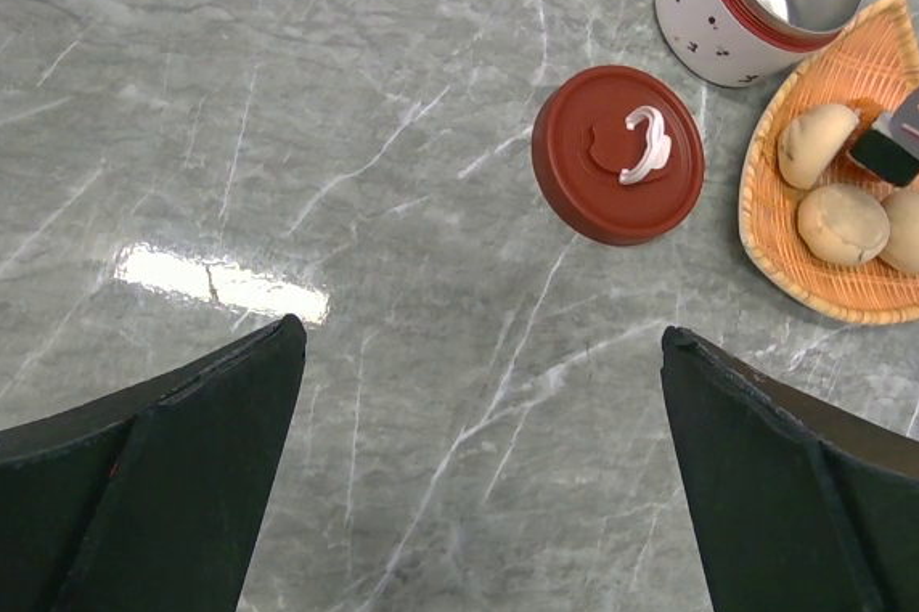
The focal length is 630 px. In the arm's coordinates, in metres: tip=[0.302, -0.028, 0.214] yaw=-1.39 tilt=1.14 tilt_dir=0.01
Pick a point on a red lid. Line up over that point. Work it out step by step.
Red lid: pixel (584, 145)
Spot straight below the gripper: (363, 375)
Gap right in the picture ≈ 0.121 m
Gap up in the picture ≈ 0.141 m
Picture right, in the arm's axes = (cos(yaw), sin(yaw)) = (cos(-1.39), sin(-1.39)) = (0.180, -0.984)
Picture up, in the arm's axes = (-sin(yaw), cos(yaw)) = (0.984, 0.180)
Move = gap right × picture right + gap up × picture up = 0.121 × (0.180, -0.984) + 0.141 × (0.984, 0.180) = (0.161, -0.094) m
New position = tip + move = (0.302, -0.028) + (0.161, -0.094) = (0.463, -0.122) m
Distance to move = √(0.161² + (-0.094)²) = 0.186 m
Lined up already (within 0.02 m)? 0.186 ≥ 0.02, so no
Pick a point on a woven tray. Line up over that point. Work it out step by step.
Woven tray: pixel (869, 66)
Spot straight below the gripper: (363, 375)
Gap right in the picture ≈ 0.341 m
Gap up in the picture ≈ 0.228 m
Picture right, in the arm's axes = (cos(yaw), sin(yaw)) = (cos(-1.39), sin(-1.39)) = (0.180, -0.984)
Picture up, in the arm's axes = (-sin(yaw), cos(yaw)) = (0.984, 0.180)
Move = gap right × picture right + gap up × picture up = 0.341 × (0.180, -0.984) + 0.228 × (0.984, 0.180) = (0.286, -0.295) m
New position = tip + move = (0.302, -0.028) + (0.286, -0.295) = (0.588, -0.323) m
Distance to move = √(0.286² + (-0.295)²) = 0.411 m
Lined up already (within 0.02 m)? 0.411 ≥ 0.02, so no
